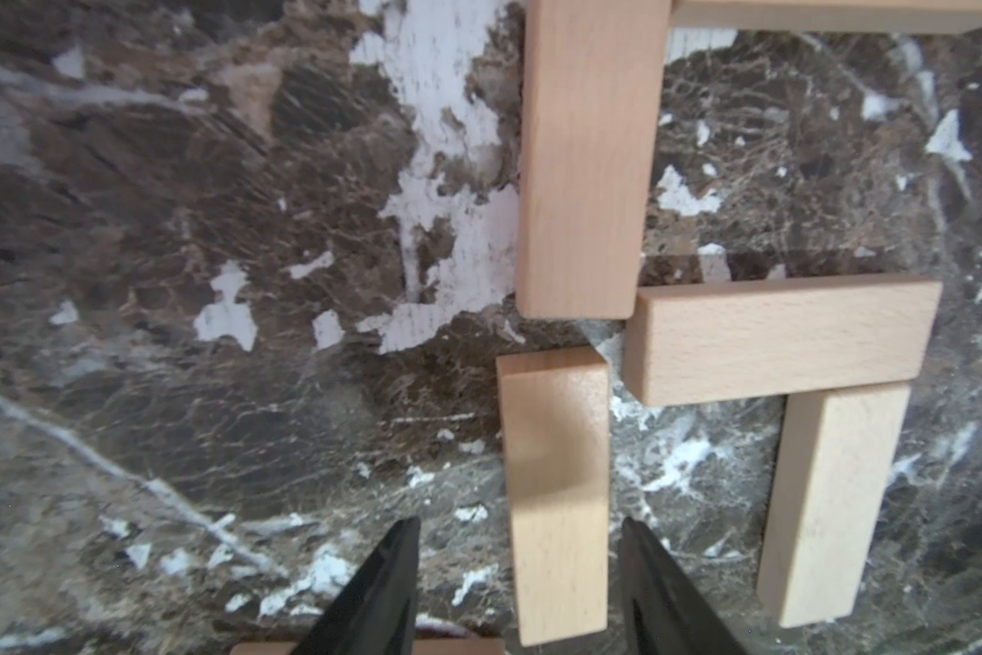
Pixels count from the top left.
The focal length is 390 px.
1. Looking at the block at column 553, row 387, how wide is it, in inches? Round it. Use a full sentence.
From the image, the width of the block at column 553, row 387 is estimated at 1 in.
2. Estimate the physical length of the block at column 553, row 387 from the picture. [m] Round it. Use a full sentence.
Based on the photo, the length of the block at column 553, row 387 is estimated at 0.09 m.
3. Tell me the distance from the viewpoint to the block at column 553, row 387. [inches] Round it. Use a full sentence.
The block at column 553, row 387 sits 4 in from the camera.
